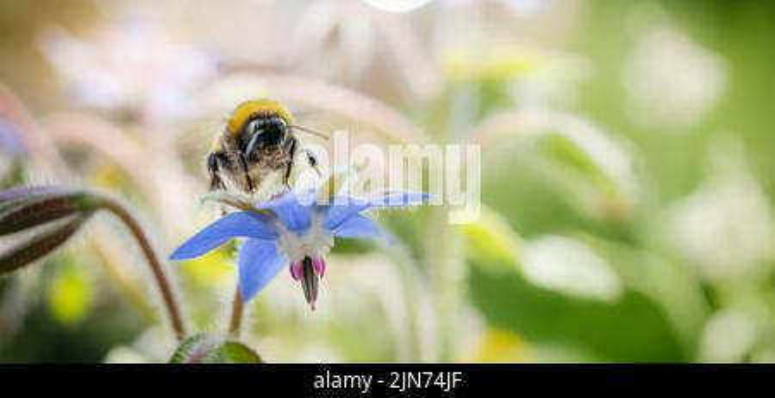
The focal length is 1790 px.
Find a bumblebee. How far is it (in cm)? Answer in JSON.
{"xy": [255, 147], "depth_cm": 17.8}
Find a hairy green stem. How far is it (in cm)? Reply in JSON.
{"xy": [150, 261], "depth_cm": 18.1}
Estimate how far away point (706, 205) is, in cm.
25.3
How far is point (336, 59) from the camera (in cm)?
23.6
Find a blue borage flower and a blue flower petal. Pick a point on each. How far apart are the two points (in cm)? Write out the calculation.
Blue borage flower: at (291, 235), depth ≈ 17.1 cm
Blue flower petal: at (224, 235), depth ≈ 16.4 cm
Offset in the image plane ≈ 0.6 cm
Depth offset = 17.1 − 16.4 = 0.7 cm
Distance = √(offset in the image plane² + depth offset²) = √(0.6² + 0.7²) = 0.9 cm
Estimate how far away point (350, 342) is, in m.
0.246
